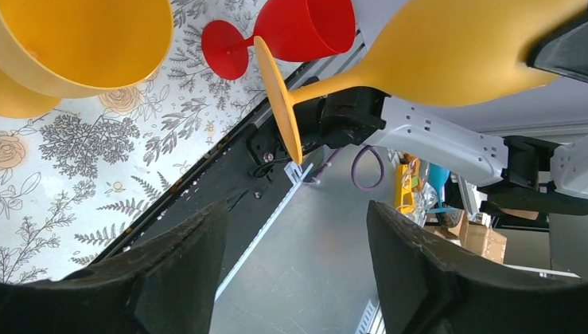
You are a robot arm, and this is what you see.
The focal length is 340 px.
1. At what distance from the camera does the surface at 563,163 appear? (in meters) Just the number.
0.419
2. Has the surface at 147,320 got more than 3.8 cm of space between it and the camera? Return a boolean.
True
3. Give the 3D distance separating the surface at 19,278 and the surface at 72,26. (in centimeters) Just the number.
20.0
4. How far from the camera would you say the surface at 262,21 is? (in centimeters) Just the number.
34.8
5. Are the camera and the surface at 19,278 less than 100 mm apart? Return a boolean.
False
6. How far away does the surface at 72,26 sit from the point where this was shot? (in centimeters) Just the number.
23.0
